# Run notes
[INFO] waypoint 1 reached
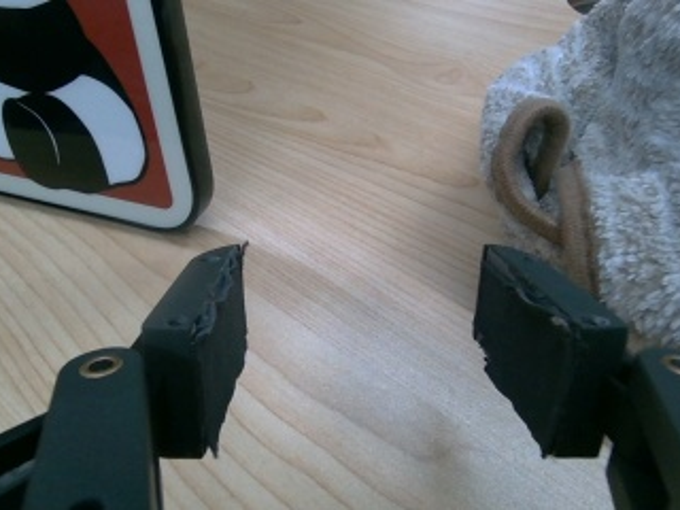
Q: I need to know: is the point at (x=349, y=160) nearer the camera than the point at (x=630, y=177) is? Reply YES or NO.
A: NO
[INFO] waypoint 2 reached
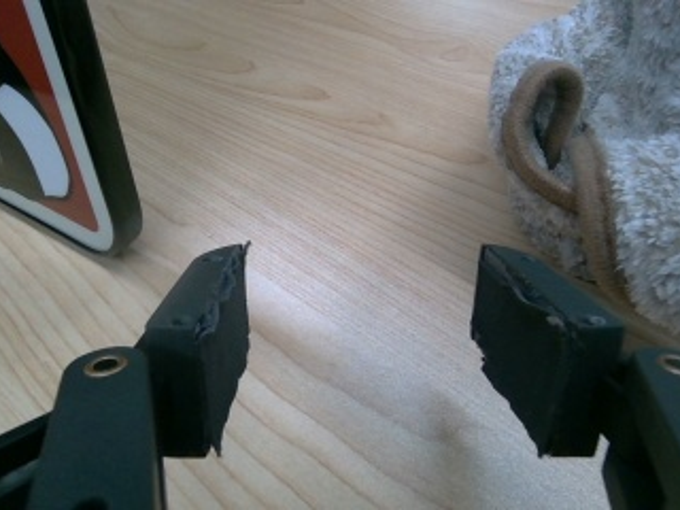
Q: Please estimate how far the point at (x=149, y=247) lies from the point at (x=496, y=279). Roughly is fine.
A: 6in
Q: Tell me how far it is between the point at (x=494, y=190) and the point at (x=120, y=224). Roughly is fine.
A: 6in
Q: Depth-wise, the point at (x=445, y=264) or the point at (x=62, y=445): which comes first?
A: the point at (x=62, y=445)
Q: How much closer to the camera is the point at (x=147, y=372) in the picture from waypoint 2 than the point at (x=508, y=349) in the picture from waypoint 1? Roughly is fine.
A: 1in
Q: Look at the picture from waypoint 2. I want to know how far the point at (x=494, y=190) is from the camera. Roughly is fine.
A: 7in
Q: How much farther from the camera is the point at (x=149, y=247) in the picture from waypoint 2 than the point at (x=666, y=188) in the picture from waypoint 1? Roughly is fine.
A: 3in
